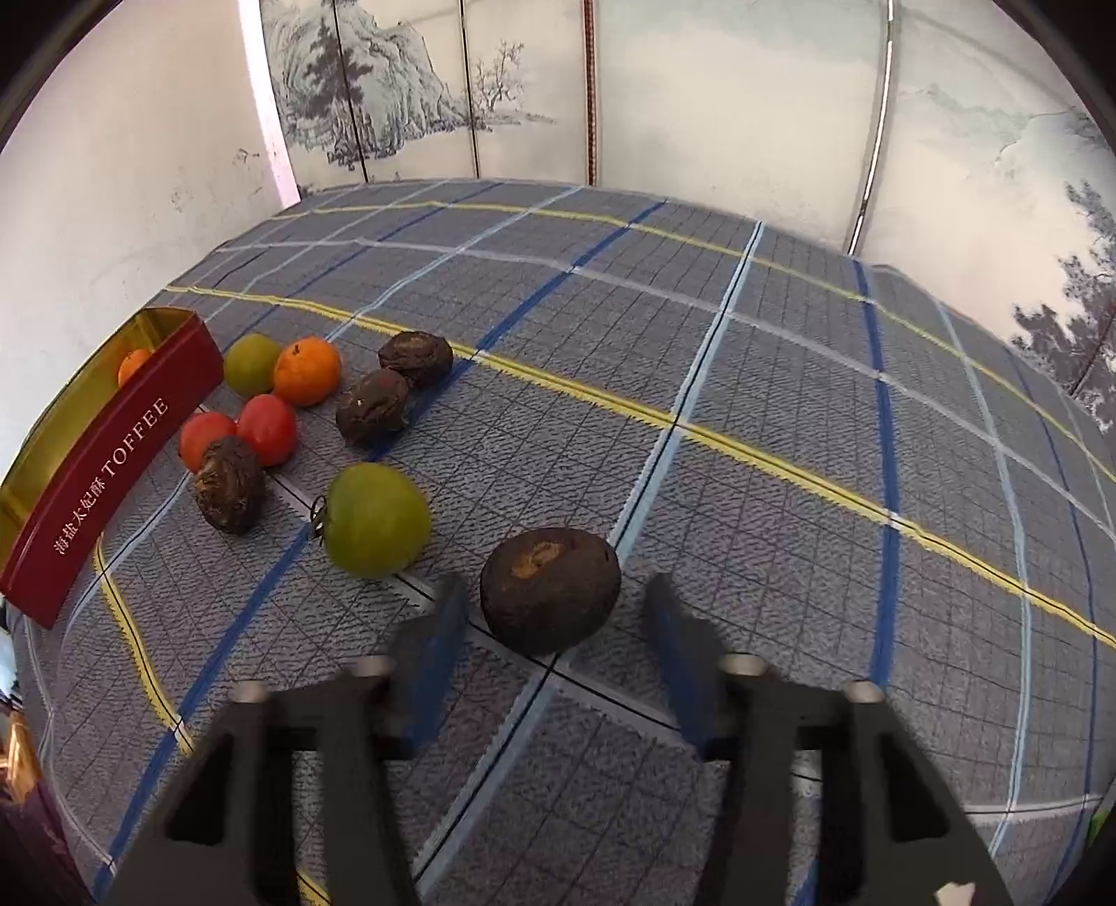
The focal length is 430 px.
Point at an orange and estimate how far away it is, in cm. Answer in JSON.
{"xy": [307, 369], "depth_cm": 17.5}
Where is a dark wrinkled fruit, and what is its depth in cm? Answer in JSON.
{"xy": [548, 583], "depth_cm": 10.5}
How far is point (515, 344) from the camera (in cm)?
21.0
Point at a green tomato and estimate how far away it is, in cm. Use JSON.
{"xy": [377, 517], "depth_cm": 11.7}
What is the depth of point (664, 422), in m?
0.17
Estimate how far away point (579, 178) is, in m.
0.71
